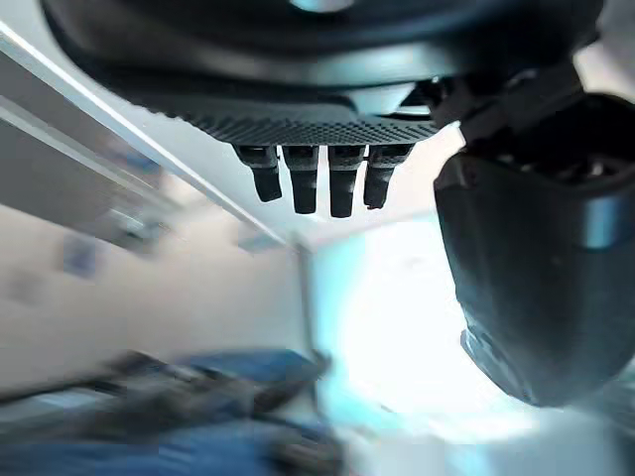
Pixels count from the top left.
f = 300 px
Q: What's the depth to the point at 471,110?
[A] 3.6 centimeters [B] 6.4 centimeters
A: [B] 6.4 centimeters
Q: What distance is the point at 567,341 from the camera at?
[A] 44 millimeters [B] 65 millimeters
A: [B] 65 millimeters
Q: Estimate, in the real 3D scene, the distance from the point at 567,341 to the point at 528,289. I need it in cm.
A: 1.3 centimeters
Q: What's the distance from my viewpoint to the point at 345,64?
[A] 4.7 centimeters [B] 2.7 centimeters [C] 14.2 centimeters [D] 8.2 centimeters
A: [A] 4.7 centimeters
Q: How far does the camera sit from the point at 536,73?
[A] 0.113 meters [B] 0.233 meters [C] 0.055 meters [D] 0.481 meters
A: [C] 0.055 meters
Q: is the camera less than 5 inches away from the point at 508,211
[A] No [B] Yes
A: [B] Yes
